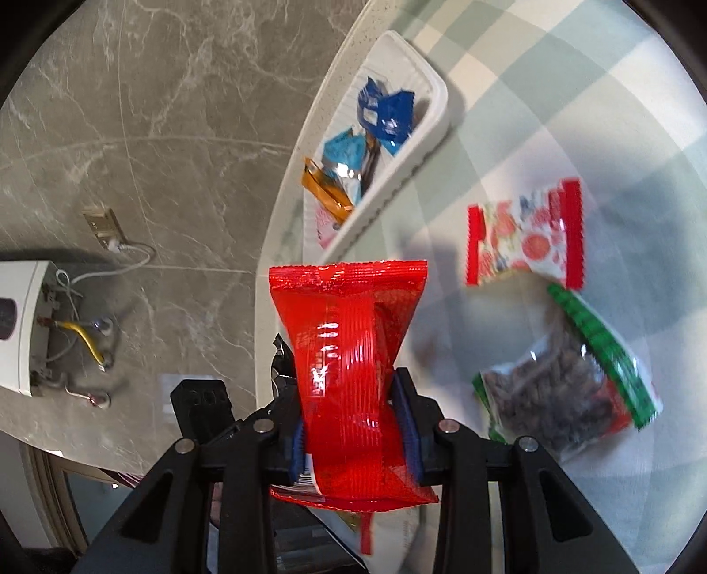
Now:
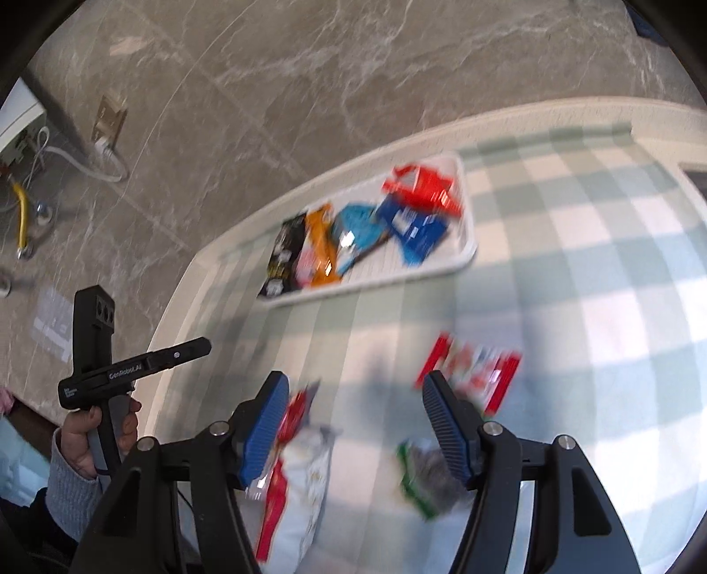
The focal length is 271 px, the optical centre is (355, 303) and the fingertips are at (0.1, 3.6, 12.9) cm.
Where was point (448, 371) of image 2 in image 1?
[493, 251]
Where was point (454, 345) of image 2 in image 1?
[488, 215]
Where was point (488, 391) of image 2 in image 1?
[556, 254]
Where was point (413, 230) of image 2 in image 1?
[383, 120]
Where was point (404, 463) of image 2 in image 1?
[486, 398]
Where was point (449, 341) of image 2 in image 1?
[480, 212]
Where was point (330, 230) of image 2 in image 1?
[322, 175]
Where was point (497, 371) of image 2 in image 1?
[557, 219]
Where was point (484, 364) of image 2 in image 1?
[533, 219]
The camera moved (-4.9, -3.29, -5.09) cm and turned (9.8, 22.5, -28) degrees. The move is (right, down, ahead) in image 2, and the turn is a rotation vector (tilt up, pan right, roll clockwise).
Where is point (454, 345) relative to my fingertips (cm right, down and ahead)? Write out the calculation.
In image 1: (488, 215)
Lens distortion: too large to triangulate
Estimated depth ≈ 19.3 cm
Right of the camera ≈ 7.5 cm
Down from the camera ≈ 3.2 cm
From the fingertips = (right, down, depth) - fingertips = (7.5, 3.2, 19.3) - (0.1, 3.6, 12.9) = (7.4, -0.4, 6.4) cm
Would the fingertips close on that exact spot? no
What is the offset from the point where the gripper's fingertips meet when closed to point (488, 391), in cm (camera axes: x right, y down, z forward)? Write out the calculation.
In image 1: (556, 254)
Lens distortion: too large to triangulate
Estimated depth ≈ 15.7 cm
Right of the camera ≈ 8.8 cm
Down from the camera ≈ 5.8 cm
From the fingertips = (right, down, depth) - fingertips = (8.8, 5.8, 15.7) - (0.1, 3.6, 12.9) = (8.7, 2.2, 2.8) cm
Would the fingertips close on that exact spot? no
